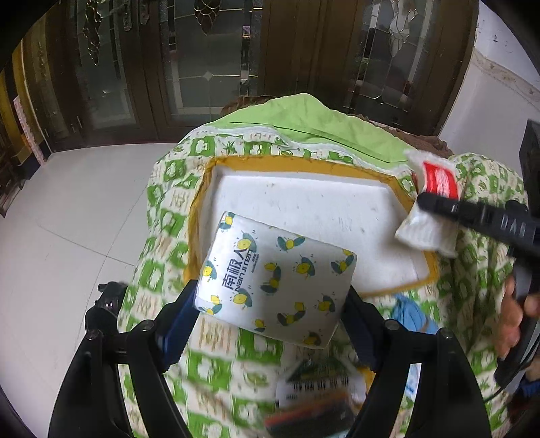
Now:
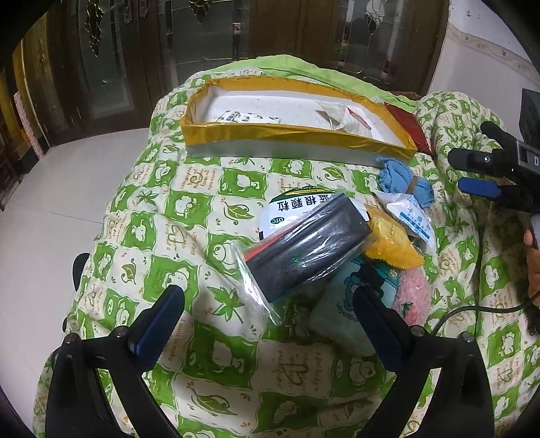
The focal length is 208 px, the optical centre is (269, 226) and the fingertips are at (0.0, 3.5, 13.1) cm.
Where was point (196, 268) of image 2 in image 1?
[228, 428]
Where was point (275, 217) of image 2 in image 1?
[290, 395]
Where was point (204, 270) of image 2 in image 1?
[234, 430]
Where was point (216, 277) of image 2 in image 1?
[244, 434]
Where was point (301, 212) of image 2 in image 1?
[313, 396]
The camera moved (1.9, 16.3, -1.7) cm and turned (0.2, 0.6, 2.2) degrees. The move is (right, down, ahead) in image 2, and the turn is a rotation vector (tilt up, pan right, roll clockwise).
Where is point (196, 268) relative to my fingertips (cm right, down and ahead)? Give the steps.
In image 1: (228, 428)
Lens distortion: too large to triangulate
Estimated depth: about 14.1 cm
Right of the camera: about -5.2 cm
Down from the camera: about 3.0 cm
Offset = (right, down, depth) - fingertips = (-5.2, 3.0, 14.1) - (0.0, 3.5, 13.1) = (-5.2, -0.5, 1.0) cm
Would closing now pinch that exact spot? no
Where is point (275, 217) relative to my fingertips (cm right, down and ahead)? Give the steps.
In image 1: (290, 395)
Lens distortion: too large to triangulate
Estimated depth: about 16.1 cm
Right of the camera = (x - centre x) * depth / focal length = (275 - 269) * 16.1 / 208 = 0.5 cm
Down from the camera = (y - centre y) * depth / focal length = (217 - 226) * 16.1 / 208 = -0.7 cm
Offset = (right, down, depth) - fingertips = (0.5, -0.7, 16.1) - (0.0, 3.5, 13.1) = (0.5, -4.2, 3.0) cm
Would closing now pinch that exact spot? no
